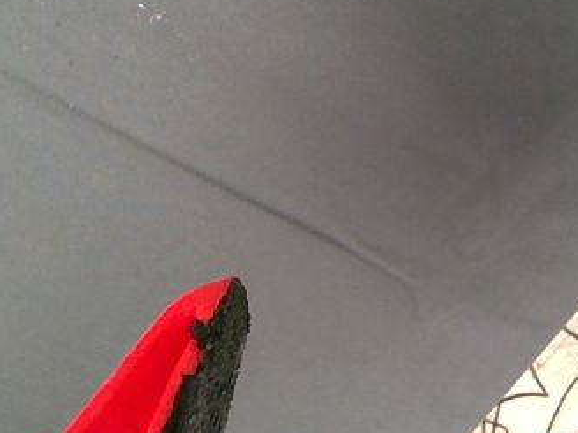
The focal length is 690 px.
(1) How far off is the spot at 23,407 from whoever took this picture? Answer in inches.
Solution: 11.8 in
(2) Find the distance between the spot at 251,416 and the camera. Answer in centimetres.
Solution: 29.7 cm
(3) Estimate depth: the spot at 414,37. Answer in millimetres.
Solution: 221 mm
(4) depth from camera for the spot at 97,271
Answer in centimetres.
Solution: 27.0 cm
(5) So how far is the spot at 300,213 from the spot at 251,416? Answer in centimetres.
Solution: 9.5 cm
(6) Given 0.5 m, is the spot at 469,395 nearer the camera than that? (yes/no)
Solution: Yes
